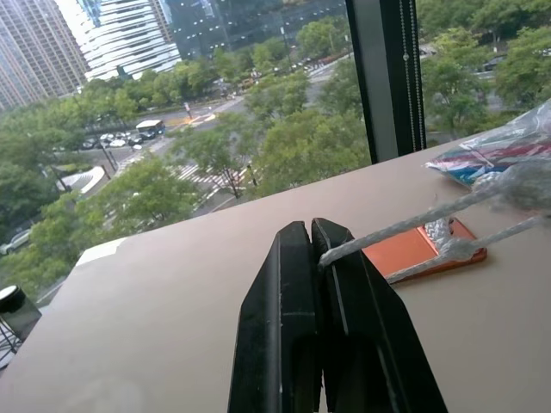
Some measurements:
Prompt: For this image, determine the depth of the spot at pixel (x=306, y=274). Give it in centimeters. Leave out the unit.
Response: 7.0

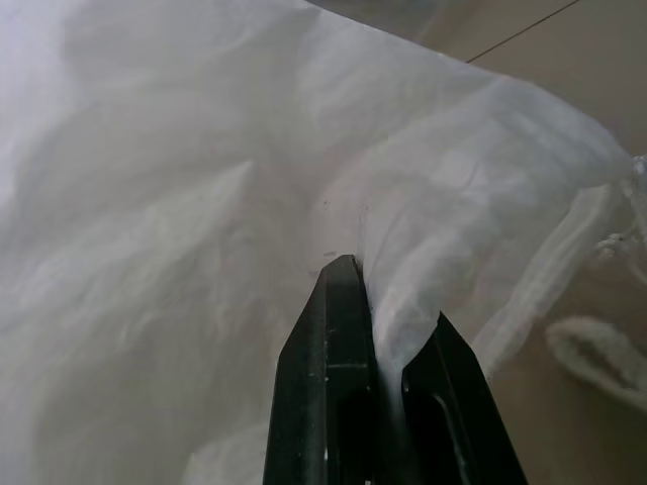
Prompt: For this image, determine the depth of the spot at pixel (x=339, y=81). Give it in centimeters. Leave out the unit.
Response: 13.6

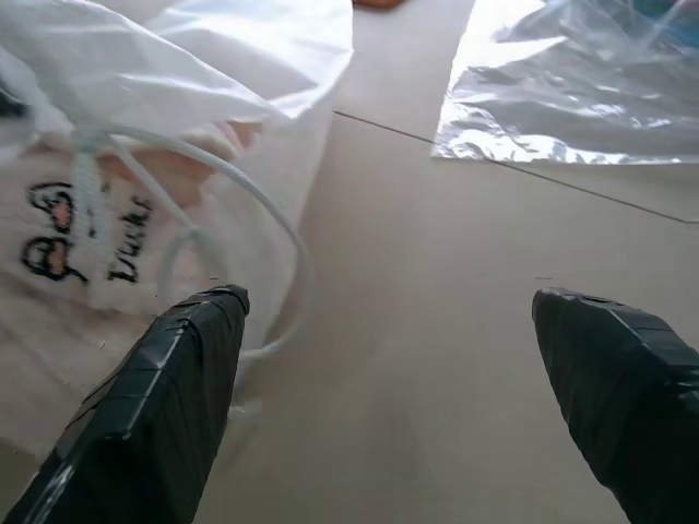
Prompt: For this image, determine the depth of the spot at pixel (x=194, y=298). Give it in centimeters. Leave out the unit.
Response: 9.2

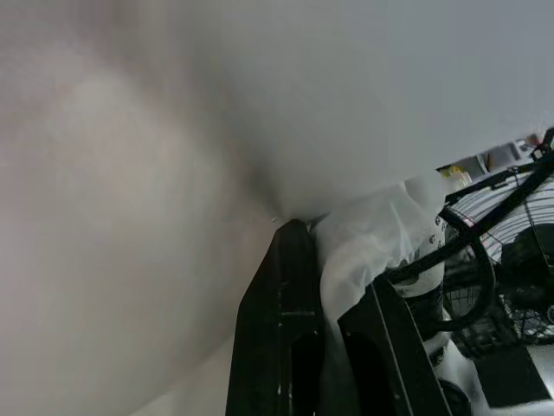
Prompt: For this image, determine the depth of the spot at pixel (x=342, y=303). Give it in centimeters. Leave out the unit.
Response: 6.3

